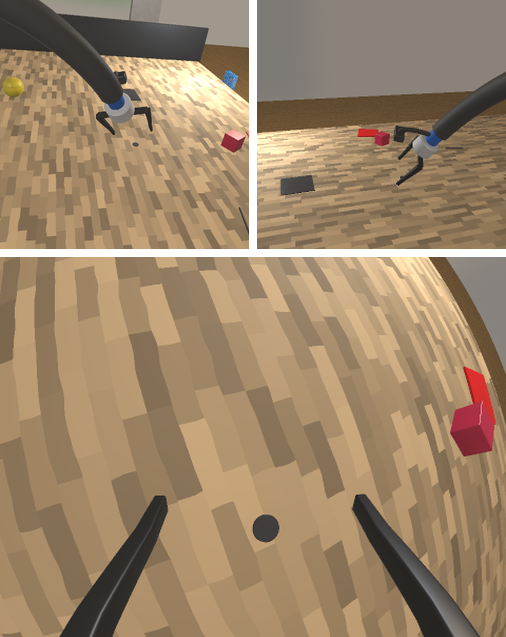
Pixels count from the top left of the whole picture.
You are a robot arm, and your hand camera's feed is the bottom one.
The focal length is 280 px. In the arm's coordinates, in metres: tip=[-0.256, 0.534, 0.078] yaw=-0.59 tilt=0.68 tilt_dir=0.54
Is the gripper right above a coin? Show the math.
Coin: at (266, 528)
Spot straight below the gripper: (243, 504)
Gap right in the image ≈ 0.015 m
Gap up in the image ≈ -0.017 m
Image right, in the arm's axes = (cos(yaw), sin(yaw)) = (cos(-0.59), sin(-0.59)) = (0.831, -0.556)
Image up, in the arm's axes = (-sin(yaw), cos(yaw)) = (0.556, 0.831)
Move = gap right × image right + gap up × image up = 0.015 × (0.831, -0.556) + (-0.017) × (0.556, 0.831) = (0.003, -0.022) m
Goal = tip + move = (-0.256, 0.534) + (0.003, -0.022) = (-0.253, 0.512) m
Distance to move = √(0.003² + (-0.022)²) = 0.022 m
Lined up (within 0.02 m)? 0.022 ≥ 0.02, so no
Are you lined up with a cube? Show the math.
Cube: at (473, 429)
Spot straight below the gripper: (243, 504)
Gap right in the image ≈ 0.272 m
Gap up in the image ≈ 0.069 m
Image right, in the arm's axes = (cos(yaw), sin(yaw)) = (cos(-0.59), sin(-0.59)) = (0.831, -0.556)
Image up, in the arm's axes = (-sin(yaw), cos(yaw)) = (0.556, 0.831)
Move = gap right × image right + gap up × image up = 0.272 × (0.831, -0.556) + 0.069 × (0.556, 0.831) = (0.264, -0.094) m
Goal = tip + move = (-0.256, 0.534) + (0.264, -0.094) = (0.008, 0.440) m
Distance to move = √(0.264² + (-0.094)²) = 0.280 m
Lined up (within 0.02 m)? 0.280 ≥ 0.02, so no
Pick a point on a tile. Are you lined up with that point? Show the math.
Tile: at (478, 390)
Spot straight below the gripper: (243, 504)
Gap right in the image ≈ 0.408 m
Gap up in the image ≈ 0.156 m
Image right, in the arm's axes = (cos(yaw), sin(yaw)) = (cos(-0.59), sin(-0.59)) = (0.831, -0.556)
Image up, in the arm's axes = (-sin(yaw), cos(yaw)) = (0.556, 0.831)
Move = gap right × image right + gap up × image up = 0.408 × (0.831, -0.556) + 0.156 × (0.556, 0.831) = (0.426, -0.097) m
Goal = tip + move = (-0.256, 0.534) + (0.426, -0.097) = (0.170, 0.437) m
Distance to move = √(0.426² + (-0.097)²) = 0.437 m
Lined up (within 0.02 m)? 0.437 ≥ 0.02, so no
